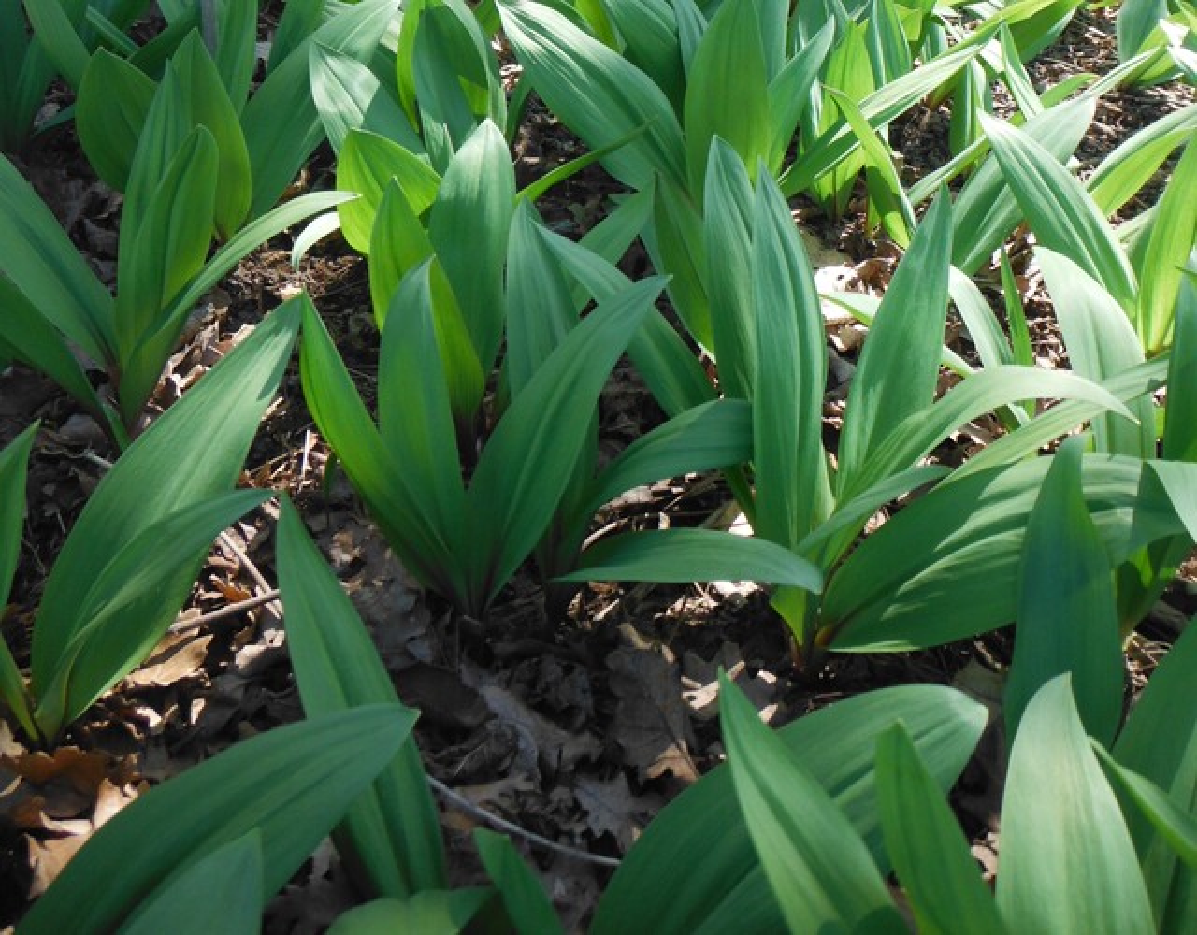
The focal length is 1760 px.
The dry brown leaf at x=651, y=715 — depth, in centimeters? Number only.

77.3

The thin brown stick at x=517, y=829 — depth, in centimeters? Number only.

71.5

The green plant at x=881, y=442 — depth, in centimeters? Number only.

77.2

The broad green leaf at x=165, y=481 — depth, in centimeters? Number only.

72.9

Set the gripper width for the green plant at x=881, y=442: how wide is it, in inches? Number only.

8.8

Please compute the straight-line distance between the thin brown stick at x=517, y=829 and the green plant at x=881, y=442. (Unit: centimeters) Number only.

23.0

